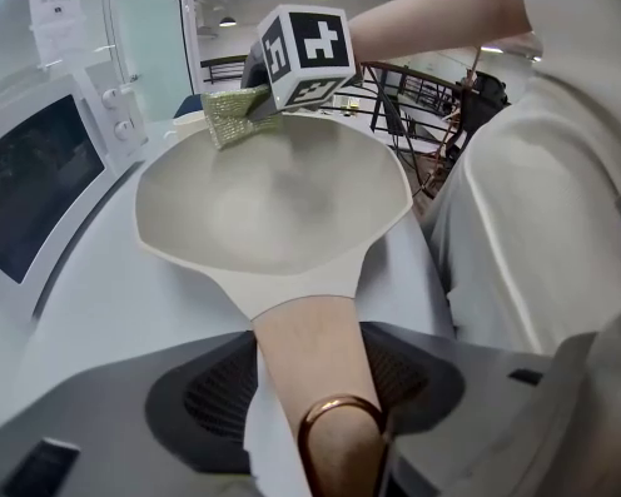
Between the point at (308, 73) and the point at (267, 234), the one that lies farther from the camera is the point at (267, 234).
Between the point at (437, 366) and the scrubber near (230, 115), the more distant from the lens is the scrubber near (230, 115).
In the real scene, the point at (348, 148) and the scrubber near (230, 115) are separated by 18.4 centimetres, point to point.
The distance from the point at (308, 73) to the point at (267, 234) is 18.7 centimetres.
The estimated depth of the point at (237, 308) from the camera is 17.9 centimetres.
